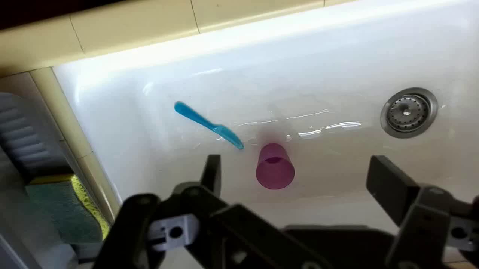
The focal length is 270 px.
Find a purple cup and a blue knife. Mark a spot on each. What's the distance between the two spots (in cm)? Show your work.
Purple cup: pixel (275, 164), depth ≈ 55.0 cm
Blue knife: pixel (207, 125), depth ≈ 59.1 cm
Gap across the image ≈ 16.3 cm
Depth gap = 59.1 − 55.0 = 4.1 cm
Total distance = √(gap across the image² + depth gap²) = √(16.3² + 4.1²) = 16.8 cm
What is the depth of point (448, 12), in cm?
48.4
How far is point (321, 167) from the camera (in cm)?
62.7
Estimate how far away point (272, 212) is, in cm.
67.3
